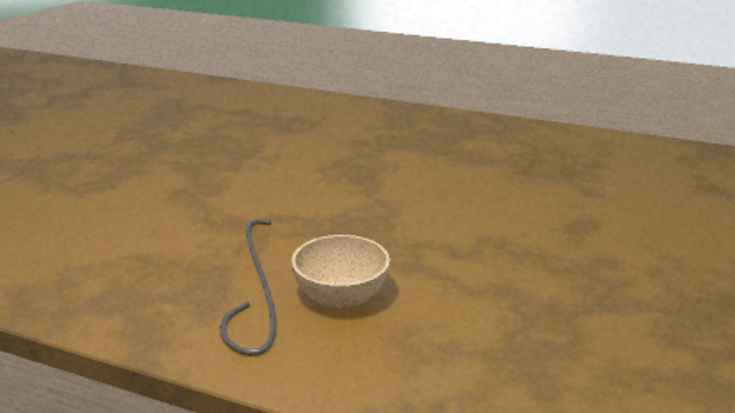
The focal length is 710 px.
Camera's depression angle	27 degrees
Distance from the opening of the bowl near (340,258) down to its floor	3.9 cm
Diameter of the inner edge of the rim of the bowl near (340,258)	9.3 cm
